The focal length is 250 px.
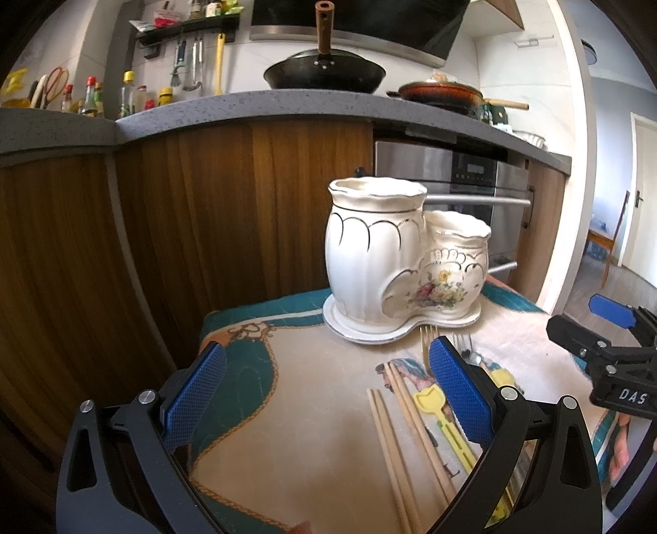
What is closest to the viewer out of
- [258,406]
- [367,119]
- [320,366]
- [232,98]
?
[258,406]

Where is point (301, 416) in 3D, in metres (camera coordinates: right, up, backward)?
(-0.021, -0.112, -0.172)

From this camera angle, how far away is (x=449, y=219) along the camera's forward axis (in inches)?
10.16

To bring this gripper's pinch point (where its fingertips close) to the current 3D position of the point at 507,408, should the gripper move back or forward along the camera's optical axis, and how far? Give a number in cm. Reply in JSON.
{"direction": "back", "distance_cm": 7.6}

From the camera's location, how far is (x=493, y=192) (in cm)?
56.5

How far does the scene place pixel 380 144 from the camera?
42.2 centimetres

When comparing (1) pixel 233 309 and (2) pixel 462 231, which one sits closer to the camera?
(2) pixel 462 231

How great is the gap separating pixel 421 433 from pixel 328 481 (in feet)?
0.253

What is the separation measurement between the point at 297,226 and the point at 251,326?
231mm

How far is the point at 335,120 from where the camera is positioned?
0.379 m

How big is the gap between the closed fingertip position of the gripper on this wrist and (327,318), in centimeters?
12.2

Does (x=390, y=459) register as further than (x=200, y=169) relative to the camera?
No

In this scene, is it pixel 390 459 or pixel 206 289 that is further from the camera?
pixel 206 289

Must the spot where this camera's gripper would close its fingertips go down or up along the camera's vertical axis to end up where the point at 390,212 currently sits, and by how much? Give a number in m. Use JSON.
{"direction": "up", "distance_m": 0.078}

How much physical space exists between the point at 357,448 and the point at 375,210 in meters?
0.174

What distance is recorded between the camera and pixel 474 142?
0.594 meters

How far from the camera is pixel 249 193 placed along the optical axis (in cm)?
39.0

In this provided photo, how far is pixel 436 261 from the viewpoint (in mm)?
210

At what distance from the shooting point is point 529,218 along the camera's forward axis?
66.8cm

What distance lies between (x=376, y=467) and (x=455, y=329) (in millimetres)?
180

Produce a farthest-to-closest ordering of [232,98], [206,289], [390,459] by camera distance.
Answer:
1. [206,289]
2. [232,98]
3. [390,459]

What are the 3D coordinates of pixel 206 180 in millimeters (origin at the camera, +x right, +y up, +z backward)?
(-197, 147, -356)

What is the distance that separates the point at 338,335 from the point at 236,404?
0.414 feet

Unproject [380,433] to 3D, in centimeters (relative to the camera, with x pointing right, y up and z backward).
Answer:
(3.8, -12.0, -15.8)

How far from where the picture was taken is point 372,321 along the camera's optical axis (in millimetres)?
225

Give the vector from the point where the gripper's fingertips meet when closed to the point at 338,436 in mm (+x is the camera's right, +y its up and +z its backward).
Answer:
(7, -86, -27)

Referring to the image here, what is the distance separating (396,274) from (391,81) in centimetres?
110.2
